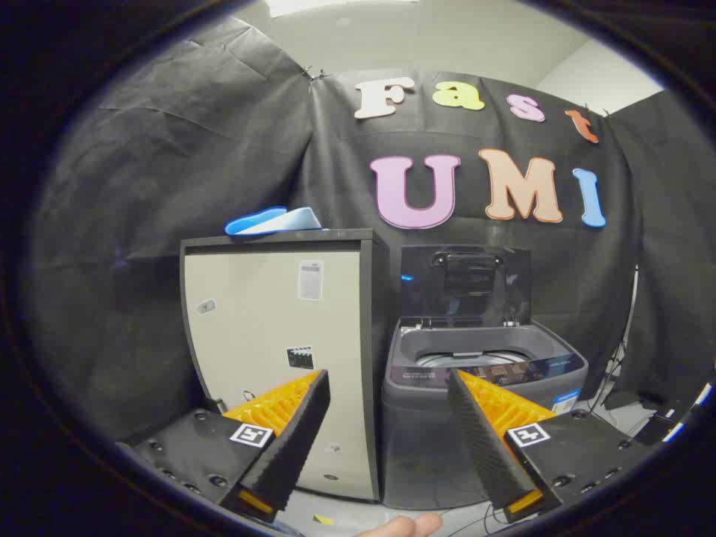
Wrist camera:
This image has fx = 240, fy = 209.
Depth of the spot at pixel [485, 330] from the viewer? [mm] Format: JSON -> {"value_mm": 512}
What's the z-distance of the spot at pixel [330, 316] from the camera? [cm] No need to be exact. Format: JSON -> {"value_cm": 33}
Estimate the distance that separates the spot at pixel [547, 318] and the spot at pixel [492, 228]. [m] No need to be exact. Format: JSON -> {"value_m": 0.43}
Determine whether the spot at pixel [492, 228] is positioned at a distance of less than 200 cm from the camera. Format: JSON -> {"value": true}
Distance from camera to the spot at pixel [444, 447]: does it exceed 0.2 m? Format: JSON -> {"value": true}
